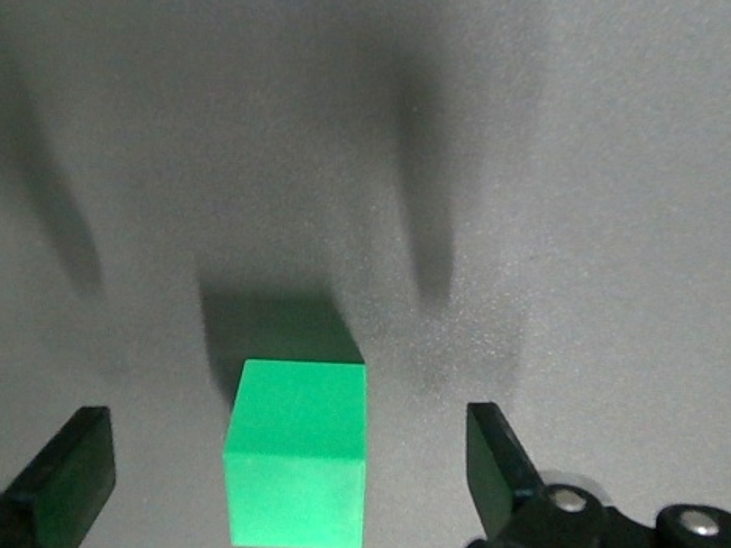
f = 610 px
How far from the tips of my gripper is the green cube near (299, 475)?
1.7 cm

